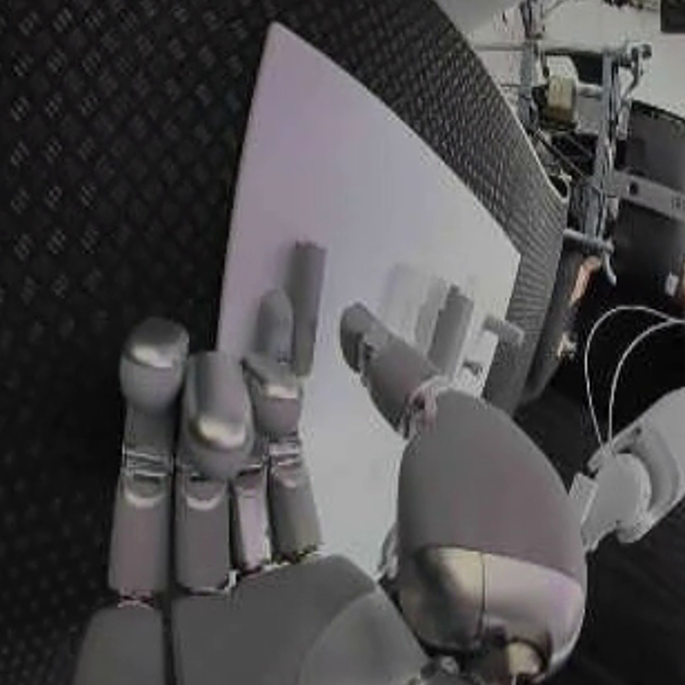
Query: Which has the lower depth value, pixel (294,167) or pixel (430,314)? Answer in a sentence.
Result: Comparing pixel (294,167) and pixel (430,314), the smaller distance from the camera belongs to pixel (294,167).
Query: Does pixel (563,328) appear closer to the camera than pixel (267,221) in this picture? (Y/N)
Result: N
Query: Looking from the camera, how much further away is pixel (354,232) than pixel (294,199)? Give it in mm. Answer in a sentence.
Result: How much farther pixel (354,232) is than pixel (294,199) from the camera: 29 mm.
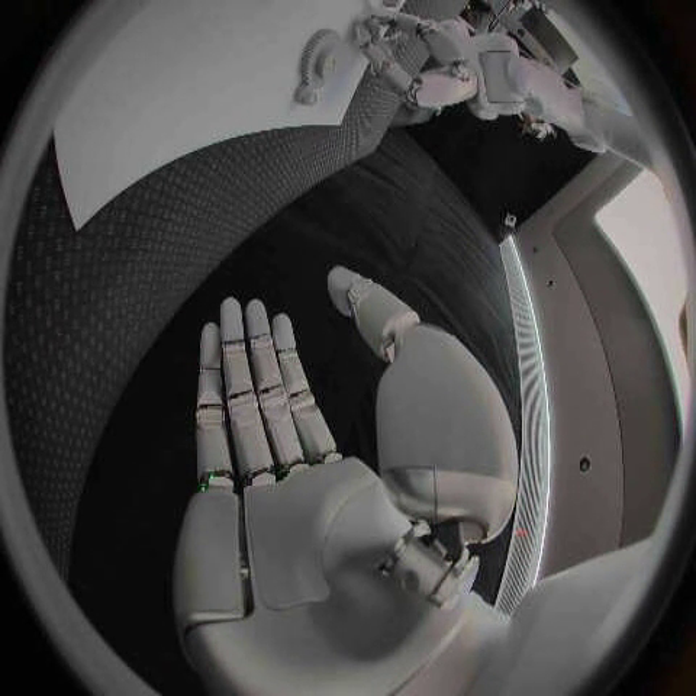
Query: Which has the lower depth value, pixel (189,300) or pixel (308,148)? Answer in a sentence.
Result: Comparing pixel (189,300) and pixel (308,148), the smaller distance from the camera belongs to pixel (189,300).
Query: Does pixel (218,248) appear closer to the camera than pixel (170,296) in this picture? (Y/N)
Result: N
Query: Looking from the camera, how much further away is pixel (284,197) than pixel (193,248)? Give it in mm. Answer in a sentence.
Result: How much farther pixel (284,197) is than pixel (193,248) from the camera: 127 mm.
